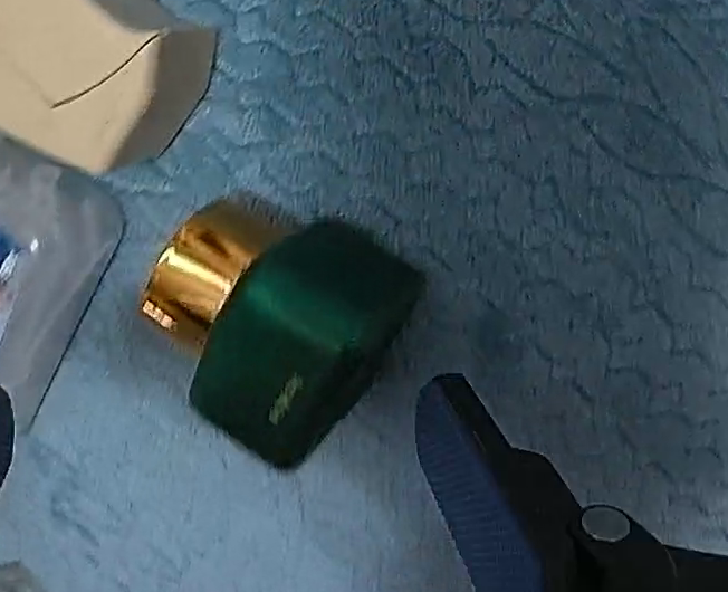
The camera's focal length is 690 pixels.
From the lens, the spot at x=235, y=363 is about 0.12 meters away.
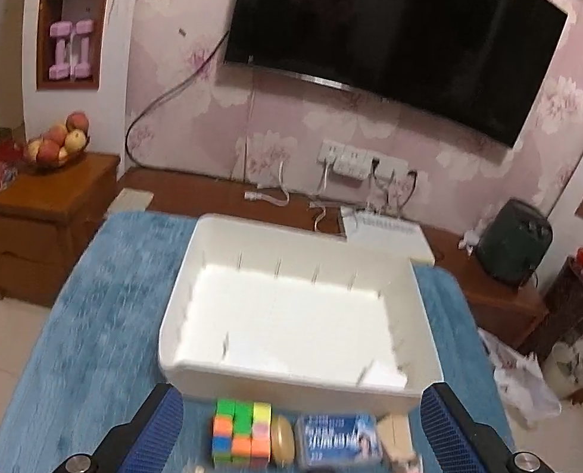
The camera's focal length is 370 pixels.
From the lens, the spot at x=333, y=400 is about 0.31 meters away.
